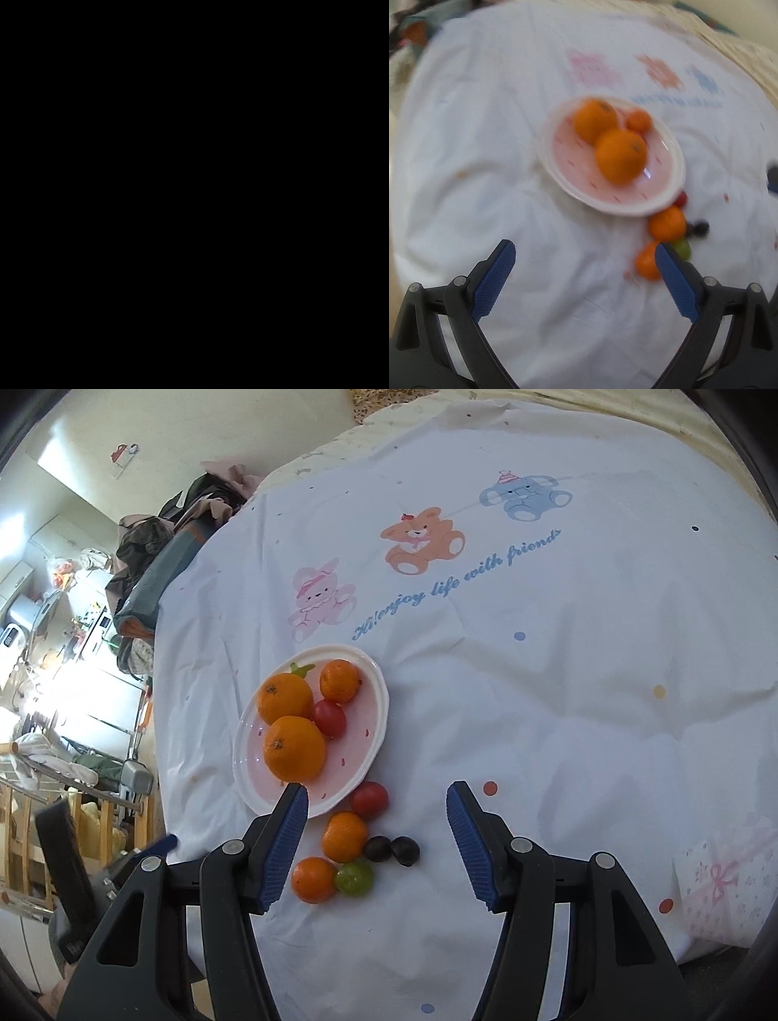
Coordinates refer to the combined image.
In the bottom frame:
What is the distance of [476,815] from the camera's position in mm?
93

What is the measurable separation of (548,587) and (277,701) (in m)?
0.29

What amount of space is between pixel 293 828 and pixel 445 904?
0.479 feet

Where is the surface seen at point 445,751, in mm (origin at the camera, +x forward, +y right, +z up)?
(230, 53, -32)

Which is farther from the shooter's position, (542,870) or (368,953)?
(368,953)

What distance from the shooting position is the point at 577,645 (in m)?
0.20

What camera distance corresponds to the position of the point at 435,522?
0.34 metres

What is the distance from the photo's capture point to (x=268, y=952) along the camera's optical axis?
210mm

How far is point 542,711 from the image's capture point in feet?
0.67

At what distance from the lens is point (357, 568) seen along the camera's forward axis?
382 millimetres

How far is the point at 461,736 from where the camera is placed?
0.23 metres

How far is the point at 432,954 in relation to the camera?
0.525 ft

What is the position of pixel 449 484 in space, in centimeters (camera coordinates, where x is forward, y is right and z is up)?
(36.1, 11.3, 35.7)

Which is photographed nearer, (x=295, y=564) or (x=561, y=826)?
(x=561, y=826)

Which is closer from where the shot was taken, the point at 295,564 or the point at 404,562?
the point at 404,562

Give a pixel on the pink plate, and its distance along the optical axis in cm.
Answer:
(377, 700), 27.7 cm

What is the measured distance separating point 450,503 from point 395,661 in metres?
0.27

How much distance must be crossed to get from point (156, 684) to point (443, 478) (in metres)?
0.64
